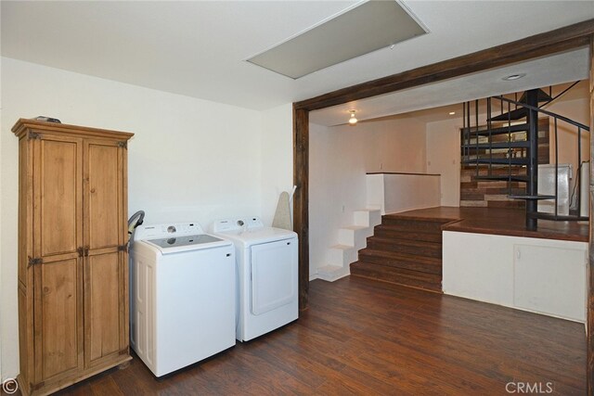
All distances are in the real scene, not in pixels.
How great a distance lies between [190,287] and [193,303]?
134 millimetres

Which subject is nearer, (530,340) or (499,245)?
(530,340)

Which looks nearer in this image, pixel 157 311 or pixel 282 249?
pixel 157 311

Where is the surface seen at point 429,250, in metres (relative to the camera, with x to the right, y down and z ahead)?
(1.89, 0.76, 4.36)

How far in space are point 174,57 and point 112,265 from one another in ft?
5.21

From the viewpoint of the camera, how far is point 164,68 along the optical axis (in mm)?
2359

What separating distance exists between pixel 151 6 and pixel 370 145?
4648 millimetres

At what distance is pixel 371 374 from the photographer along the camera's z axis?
87.0 inches

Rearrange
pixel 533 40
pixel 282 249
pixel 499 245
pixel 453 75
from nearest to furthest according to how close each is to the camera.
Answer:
pixel 533 40
pixel 453 75
pixel 282 249
pixel 499 245

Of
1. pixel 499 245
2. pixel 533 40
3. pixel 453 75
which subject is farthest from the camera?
pixel 499 245

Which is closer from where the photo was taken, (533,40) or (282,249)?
(533,40)

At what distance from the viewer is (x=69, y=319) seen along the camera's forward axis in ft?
6.80

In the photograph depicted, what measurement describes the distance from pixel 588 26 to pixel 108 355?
149 inches

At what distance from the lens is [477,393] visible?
6.52ft

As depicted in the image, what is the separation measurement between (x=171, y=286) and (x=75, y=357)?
0.78m

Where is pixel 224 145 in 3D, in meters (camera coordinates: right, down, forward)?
(-0.82, -0.60, 3.44)

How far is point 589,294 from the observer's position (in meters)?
1.79

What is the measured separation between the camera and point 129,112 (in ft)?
8.89

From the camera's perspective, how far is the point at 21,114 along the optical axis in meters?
2.20

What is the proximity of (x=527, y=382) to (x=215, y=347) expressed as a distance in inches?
89.2

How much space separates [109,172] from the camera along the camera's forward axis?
7.35 feet

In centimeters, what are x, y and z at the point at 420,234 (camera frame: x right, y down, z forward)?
(191, 56, 469)

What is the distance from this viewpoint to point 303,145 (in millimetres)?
3439
